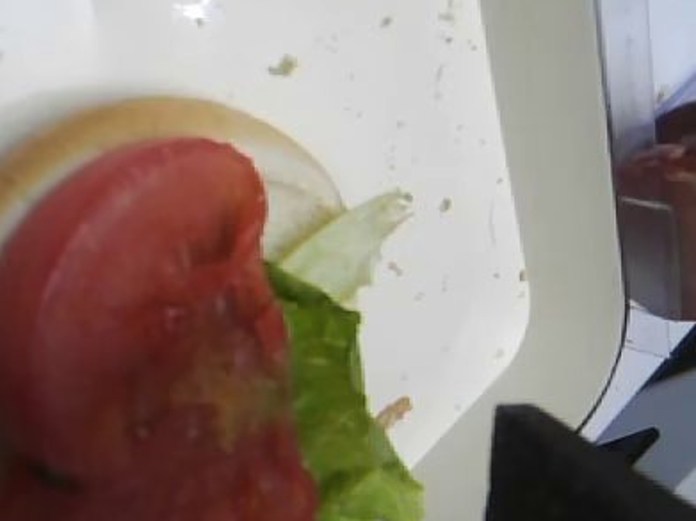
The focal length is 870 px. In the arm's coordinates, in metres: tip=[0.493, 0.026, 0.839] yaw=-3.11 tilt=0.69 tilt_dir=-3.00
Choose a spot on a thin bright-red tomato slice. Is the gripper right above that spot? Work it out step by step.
Thin bright-red tomato slice: at (141, 390)
Where the gripper would land: (152, 419)
Offset right in the image ≈ -0.002 m
Offset up in the image ≈ 0.005 m
Image right, in the arm's axes = (cos(yaw), sin(yaw)) = (cos(-3.11), sin(-3.11)) = (-1.000, -0.032)
Image up, in the arm's axes = (-sin(yaw), cos(yaw)) = (0.032, -1.000)
Move = offset right · image right + offset up · image up = -0.002 · (-1.000, -0.032) + 0.005 · (0.032, -1.000) = (0.002, -0.005) m
Target = tip + move = (0.493, 0.026) + (0.002, -0.005) = (0.495, 0.021) m
Distance to move = √(0.002² + (-0.005)²) = 0.005 m
Lined up (within 0.02 m)? 0.005 < 0.02, so yes
